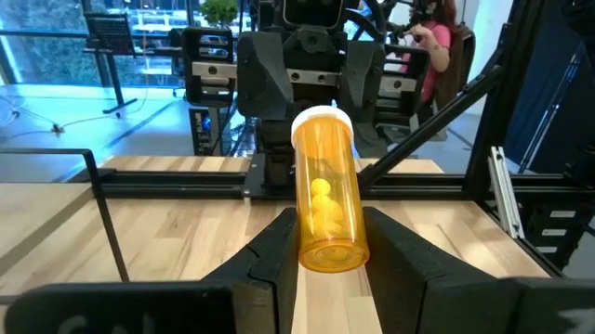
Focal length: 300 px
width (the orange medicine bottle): 21 millimetres
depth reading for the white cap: 120 millimetres
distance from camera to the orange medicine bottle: 89 millimetres
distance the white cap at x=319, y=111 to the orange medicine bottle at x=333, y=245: 55 millimetres
